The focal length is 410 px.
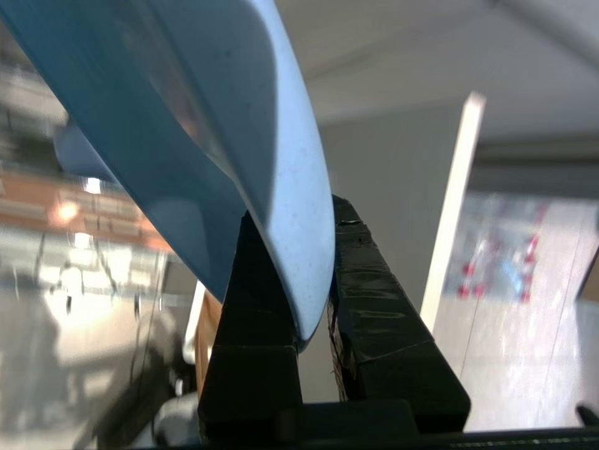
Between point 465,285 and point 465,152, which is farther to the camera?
point 465,285

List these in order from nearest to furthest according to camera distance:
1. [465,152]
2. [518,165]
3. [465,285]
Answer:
[465,152], [518,165], [465,285]

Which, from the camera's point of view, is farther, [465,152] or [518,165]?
[518,165]

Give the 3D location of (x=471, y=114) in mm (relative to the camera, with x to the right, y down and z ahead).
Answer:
(112, -72, 276)

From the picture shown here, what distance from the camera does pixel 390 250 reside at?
0.982 feet

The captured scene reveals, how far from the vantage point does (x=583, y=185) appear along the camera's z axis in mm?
569

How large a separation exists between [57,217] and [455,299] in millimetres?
1213

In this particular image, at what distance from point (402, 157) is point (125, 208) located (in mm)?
240

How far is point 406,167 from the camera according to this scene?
0.304 meters

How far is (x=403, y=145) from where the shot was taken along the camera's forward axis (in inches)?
12.34

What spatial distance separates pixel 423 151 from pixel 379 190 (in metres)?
0.049

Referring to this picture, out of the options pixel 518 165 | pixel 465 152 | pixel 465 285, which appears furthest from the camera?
pixel 465 285

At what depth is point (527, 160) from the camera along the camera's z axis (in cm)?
63.6

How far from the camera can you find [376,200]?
327mm

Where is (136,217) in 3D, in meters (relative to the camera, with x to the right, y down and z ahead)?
(-0.148, -0.007, 0.359)

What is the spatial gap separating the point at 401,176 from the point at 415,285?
8.2 centimetres

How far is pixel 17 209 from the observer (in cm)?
31.6

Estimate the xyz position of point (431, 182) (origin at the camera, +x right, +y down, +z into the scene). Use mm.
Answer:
(87, -28, 279)

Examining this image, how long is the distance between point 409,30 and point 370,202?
13.0 cm

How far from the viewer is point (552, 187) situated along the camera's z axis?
601 mm

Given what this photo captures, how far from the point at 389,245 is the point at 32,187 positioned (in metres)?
0.291

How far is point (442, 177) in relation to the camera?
0.889 ft
